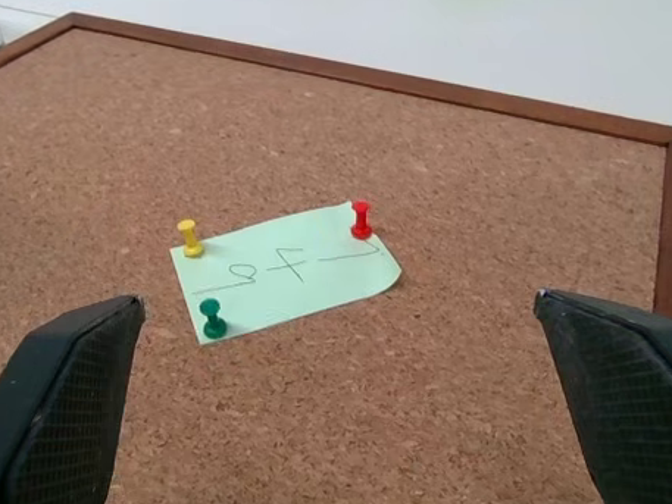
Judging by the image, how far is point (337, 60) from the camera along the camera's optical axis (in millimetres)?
337

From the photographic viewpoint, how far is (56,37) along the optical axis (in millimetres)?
367

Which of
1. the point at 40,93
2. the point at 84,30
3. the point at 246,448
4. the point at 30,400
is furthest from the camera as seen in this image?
the point at 84,30

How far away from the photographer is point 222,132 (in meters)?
0.281

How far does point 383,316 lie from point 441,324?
0.064 ft

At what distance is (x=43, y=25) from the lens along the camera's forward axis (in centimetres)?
40.9

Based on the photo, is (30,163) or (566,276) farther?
(30,163)

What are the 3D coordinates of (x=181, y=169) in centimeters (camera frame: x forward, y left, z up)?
(25.8, 7.0, 3.7)

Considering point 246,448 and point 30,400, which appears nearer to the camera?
point 30,400

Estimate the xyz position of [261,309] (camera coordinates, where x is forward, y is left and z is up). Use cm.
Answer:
(19.7, 2.6, -2.0)

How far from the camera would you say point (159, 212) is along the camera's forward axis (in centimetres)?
23.5

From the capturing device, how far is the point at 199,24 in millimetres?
407

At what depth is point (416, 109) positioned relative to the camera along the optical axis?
0.300m

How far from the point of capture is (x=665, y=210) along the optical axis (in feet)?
0.792

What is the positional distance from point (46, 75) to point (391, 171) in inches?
8.49

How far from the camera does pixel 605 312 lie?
0.089 meters

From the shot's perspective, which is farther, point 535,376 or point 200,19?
point 200,19

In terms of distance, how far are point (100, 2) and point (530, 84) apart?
0.327m

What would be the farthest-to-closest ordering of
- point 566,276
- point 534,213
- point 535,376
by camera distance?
point 534,213, point 566,276, point 535,376

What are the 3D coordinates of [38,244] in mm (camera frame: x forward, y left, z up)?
(218, 117, 3)

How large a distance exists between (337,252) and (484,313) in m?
0.057

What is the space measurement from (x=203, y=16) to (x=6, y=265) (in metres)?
0.273

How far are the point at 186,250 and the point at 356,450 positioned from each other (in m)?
0.100
